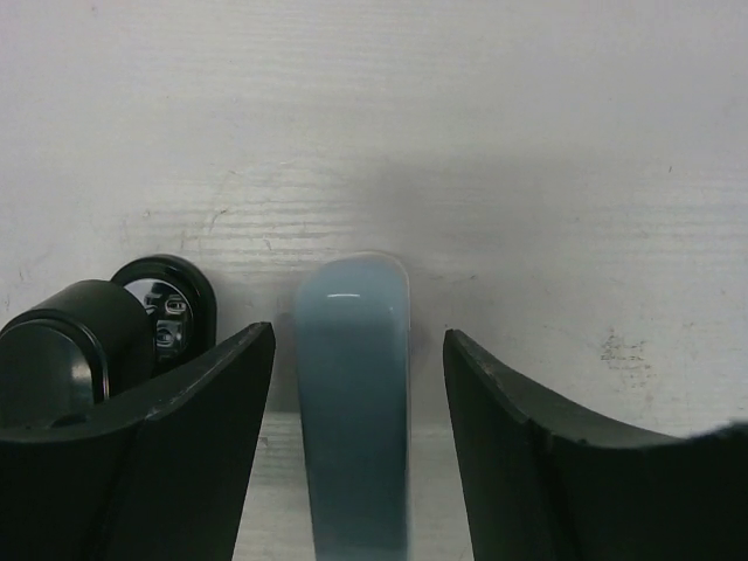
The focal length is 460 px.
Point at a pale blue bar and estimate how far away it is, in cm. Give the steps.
Location: (351, 399)
Edges: (299, 406), (408, 406)
Span in pixels = 408 − 299 = 109 px
Real span ≈ 2.8 cm
Distance = focal length × real span / span in pixels = 460 × 2.8 / 109 = 11.8 cm
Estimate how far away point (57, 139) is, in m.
0.155
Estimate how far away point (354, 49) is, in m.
0.151
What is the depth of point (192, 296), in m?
0.152
